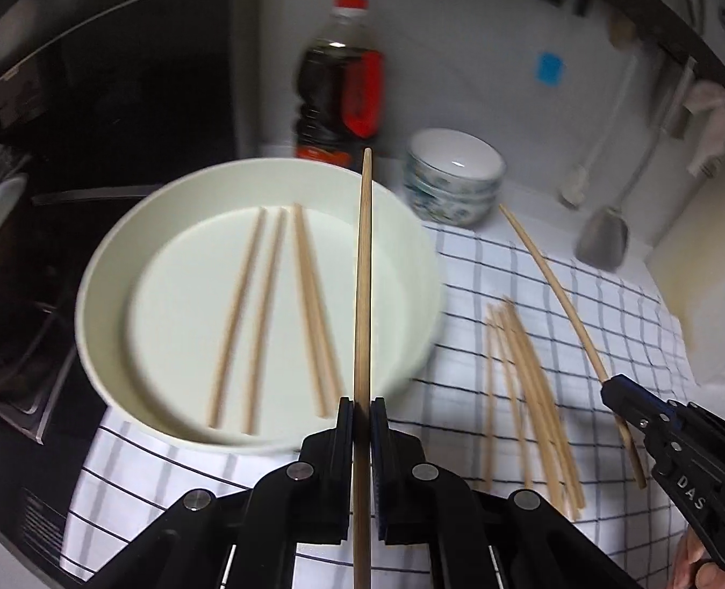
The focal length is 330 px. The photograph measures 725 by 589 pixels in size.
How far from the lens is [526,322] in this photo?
0.327 metres

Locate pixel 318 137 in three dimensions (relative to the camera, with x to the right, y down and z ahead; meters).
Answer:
(-0.046, -0.170, 0.326)

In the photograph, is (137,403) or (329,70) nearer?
(137,403)

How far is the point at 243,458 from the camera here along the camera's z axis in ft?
0.690

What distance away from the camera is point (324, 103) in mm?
301

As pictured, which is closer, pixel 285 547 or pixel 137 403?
pixel 285 547

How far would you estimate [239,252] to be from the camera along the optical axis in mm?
306

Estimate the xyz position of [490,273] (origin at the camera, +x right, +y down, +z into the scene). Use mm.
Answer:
(145, -25, 356)

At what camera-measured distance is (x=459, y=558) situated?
45mm

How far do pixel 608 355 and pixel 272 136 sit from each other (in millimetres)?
538

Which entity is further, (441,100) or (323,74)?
(441,100)

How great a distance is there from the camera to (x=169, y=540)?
0.151 ft

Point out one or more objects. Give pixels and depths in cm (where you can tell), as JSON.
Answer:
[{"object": "cream bowl", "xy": [93, 309], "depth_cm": 19.8}, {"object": "wooden chopstick", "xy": [363, 299]}, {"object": "dark sauce bottle", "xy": [340, 100], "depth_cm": 30.1}]

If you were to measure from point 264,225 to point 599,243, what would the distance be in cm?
43.8

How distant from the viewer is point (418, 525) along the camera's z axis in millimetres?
62

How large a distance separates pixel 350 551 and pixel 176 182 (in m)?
0.359

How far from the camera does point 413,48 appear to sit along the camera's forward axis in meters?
0.320

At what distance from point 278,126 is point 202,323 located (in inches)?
12.39
